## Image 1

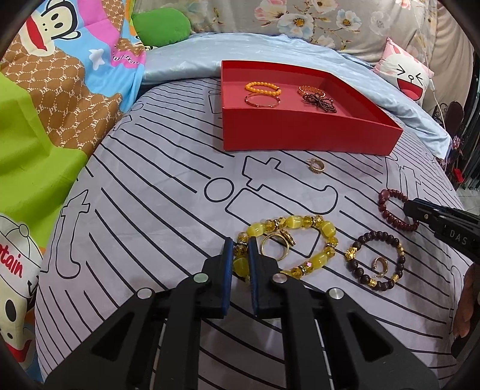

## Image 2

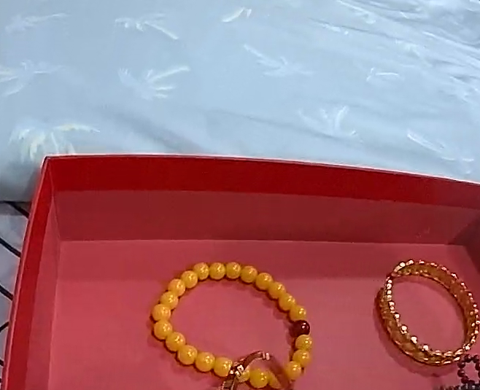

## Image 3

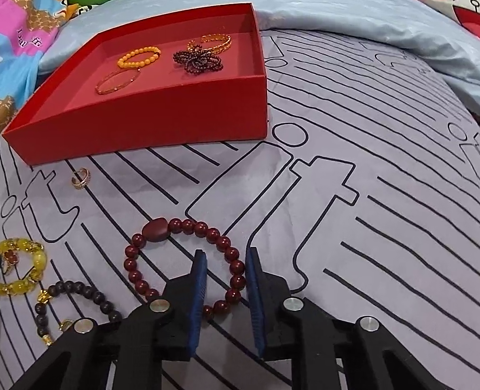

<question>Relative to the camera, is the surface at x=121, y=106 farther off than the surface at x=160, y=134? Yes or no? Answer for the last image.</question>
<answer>No.</answer>
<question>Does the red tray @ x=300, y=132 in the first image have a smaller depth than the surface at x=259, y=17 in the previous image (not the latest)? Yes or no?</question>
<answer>Yes.</answer>
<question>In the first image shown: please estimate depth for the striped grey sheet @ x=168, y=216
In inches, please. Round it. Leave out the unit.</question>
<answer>5</answer>
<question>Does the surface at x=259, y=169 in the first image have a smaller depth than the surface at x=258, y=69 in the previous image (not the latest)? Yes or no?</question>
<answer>Yes.</answer>
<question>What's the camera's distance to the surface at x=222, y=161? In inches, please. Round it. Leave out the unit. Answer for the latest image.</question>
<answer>7</answer>
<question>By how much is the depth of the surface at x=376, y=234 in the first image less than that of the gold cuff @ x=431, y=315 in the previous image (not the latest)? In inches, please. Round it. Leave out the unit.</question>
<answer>3</answer>
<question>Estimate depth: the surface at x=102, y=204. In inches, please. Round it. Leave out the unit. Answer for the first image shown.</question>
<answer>5</answer>
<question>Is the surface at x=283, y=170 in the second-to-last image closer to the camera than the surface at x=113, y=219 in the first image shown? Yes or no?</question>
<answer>No.</answer>
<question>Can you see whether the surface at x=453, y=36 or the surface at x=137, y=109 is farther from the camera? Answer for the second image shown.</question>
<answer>surface at x=453, y=36</answer>
